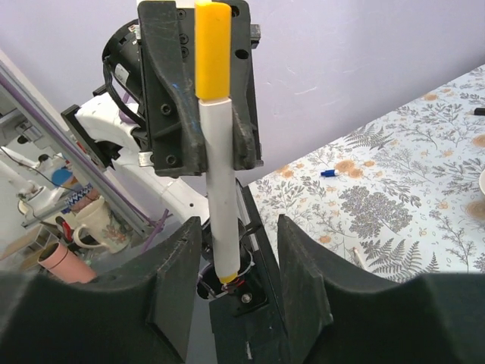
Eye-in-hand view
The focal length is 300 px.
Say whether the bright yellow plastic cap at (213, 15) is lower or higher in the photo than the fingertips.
higher

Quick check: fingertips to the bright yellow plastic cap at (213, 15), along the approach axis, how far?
0.020 m

